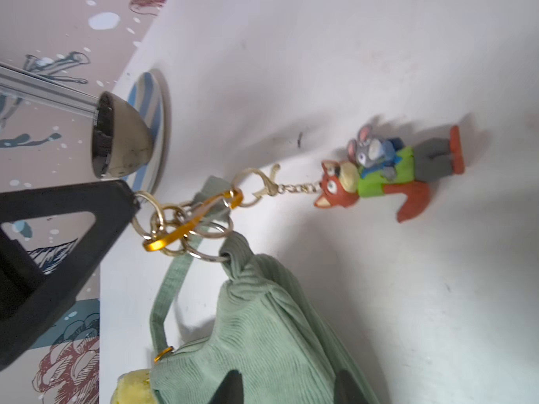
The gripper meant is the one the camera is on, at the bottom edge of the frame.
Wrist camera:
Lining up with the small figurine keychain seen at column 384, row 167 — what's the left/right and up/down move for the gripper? 5.0 cm to the right, 5.4 cm up.
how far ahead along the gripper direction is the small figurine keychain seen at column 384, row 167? 7.7 cm.
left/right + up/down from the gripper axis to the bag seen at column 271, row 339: 1.1 cm to the left, 4.4 cm down.
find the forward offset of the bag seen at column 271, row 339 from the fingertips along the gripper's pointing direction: 6.0 cm.
